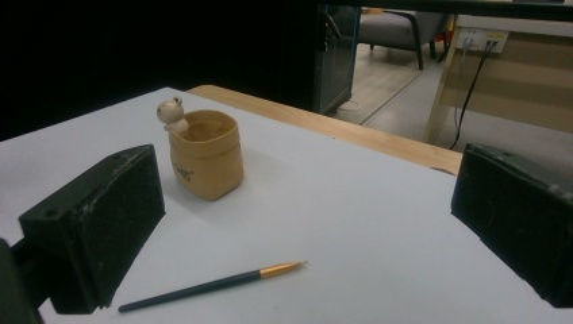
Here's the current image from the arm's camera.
> Need to know how long the tan cup is before moving on. Give it in meters. Answer in JSON.
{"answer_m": 0.102}
> Would the tan cup make it through a 0.09 meters-wide passage? Answer in JSON.
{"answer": true}
> Do you think the tan cup or the pen is closer to the camera? Answer in JSON.
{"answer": "pen"}
